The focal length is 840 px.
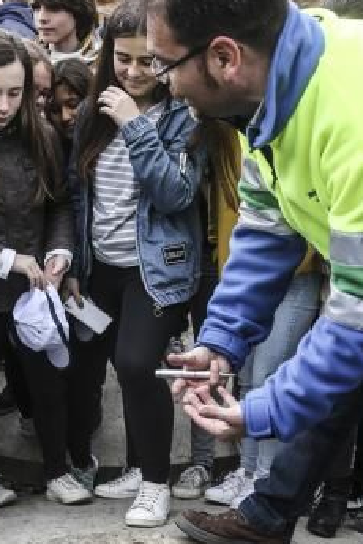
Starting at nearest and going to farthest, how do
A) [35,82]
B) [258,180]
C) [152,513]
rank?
[258,180], [152,513], [35,82]

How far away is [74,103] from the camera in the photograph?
11.0ft

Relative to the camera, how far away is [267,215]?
222 centimetres

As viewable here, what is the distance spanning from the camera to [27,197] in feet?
9.53

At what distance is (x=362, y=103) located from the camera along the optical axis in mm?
1622

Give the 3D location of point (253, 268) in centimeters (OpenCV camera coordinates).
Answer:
(19, -1, 226)

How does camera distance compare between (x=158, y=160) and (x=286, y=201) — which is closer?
(x=286, y=201)

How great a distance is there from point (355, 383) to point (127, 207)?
1.33m

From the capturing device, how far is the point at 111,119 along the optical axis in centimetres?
287

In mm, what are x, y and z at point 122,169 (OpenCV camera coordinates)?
(-202, -347, 2888)

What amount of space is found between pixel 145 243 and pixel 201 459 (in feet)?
3.14

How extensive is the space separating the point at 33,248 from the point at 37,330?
1.05ft

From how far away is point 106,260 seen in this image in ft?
9.66

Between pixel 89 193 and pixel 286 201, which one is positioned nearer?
pixel 286 201

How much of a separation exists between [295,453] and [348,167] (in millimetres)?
1025

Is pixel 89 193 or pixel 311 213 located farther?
pixel 89 193

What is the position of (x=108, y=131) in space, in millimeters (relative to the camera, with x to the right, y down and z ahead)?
(-251, -477, 2904)

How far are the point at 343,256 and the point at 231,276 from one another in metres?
0.65

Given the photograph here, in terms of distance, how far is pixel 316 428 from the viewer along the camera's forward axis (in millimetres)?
2294

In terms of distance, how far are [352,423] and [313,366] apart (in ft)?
2.04

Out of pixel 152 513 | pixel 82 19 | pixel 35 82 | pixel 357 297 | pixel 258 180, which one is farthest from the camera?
pixel 82 19

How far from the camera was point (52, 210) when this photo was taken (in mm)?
3000

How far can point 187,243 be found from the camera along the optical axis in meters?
2.87
